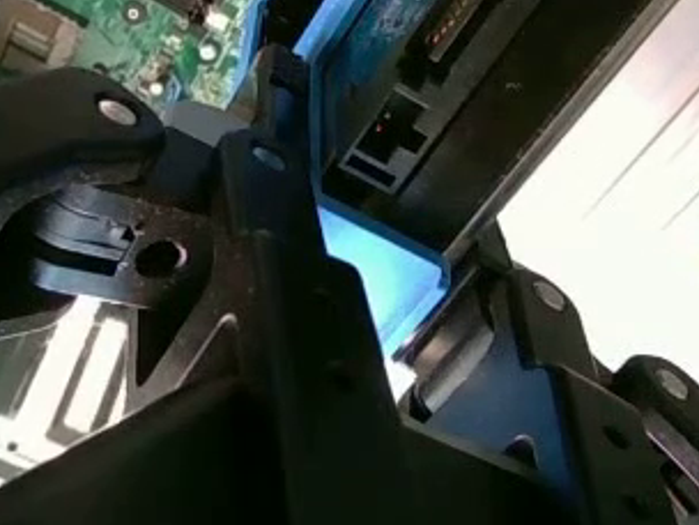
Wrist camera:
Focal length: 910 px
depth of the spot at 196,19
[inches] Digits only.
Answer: 16.2
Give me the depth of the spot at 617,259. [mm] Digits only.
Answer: 509
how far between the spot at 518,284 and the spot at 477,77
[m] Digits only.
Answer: 0.030
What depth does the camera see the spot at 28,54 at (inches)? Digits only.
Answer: 16.9
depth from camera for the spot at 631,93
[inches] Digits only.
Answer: 17.8
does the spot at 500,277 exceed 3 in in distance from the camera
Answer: Yes.
